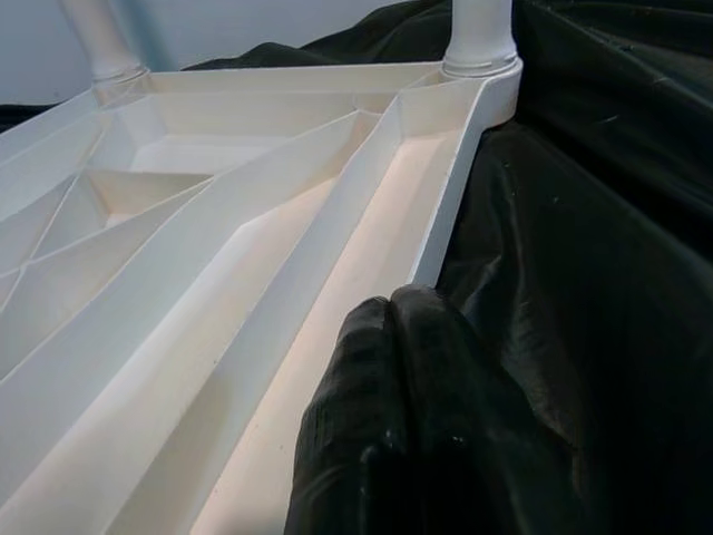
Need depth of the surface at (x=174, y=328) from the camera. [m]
0.196 meters.
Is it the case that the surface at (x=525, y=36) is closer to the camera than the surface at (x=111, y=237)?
No.
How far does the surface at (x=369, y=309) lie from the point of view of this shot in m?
0.088 meters.
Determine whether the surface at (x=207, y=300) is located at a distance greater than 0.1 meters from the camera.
Yes.
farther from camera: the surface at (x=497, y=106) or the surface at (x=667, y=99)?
The surface at (x=497, y=106).
